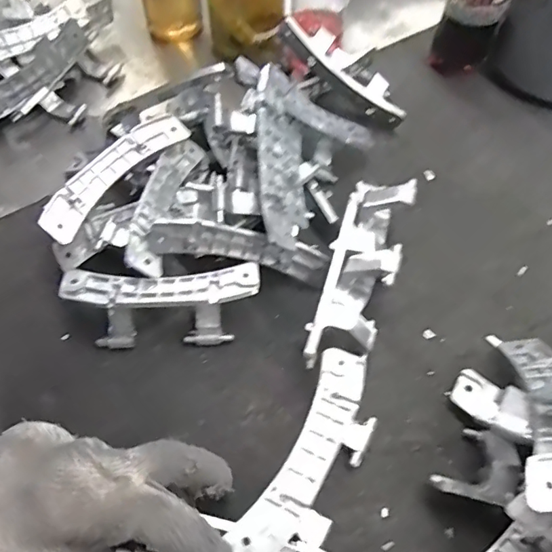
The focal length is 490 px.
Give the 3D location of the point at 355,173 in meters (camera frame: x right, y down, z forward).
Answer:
(0.078, -0.100, 0.496)

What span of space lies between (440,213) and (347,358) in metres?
0.20

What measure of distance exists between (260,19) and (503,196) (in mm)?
341

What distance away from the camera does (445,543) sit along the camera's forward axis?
0.32 metres

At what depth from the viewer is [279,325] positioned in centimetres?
41.1

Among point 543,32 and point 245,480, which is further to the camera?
point 543,32

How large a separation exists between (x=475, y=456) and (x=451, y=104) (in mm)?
378

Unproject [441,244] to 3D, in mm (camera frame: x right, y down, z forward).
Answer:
(150, -27, 455)

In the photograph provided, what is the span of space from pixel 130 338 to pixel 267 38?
390 millimetres

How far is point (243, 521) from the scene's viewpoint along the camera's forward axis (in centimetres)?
28.5

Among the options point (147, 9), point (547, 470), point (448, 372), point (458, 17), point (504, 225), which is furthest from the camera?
point (147, 9)

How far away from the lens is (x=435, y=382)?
386mm

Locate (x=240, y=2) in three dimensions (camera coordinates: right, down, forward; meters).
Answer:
(-0.040, -0.295, 0.553)

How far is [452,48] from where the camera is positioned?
0.58 meters

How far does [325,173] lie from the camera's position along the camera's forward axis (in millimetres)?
482

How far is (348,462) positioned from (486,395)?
0.377 ft

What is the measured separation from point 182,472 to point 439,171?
38.3 centimetres

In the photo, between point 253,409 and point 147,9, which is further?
point 147,9

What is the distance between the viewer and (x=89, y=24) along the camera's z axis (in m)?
0.58

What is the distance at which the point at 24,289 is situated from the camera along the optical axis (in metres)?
0.42

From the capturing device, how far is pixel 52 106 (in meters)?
0.53

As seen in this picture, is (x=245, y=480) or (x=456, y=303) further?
(x=456, y=303)

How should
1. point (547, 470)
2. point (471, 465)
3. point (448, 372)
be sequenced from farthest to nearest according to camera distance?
1. point (448, 372)
2. point (471, 465)
3. point (547, 470)
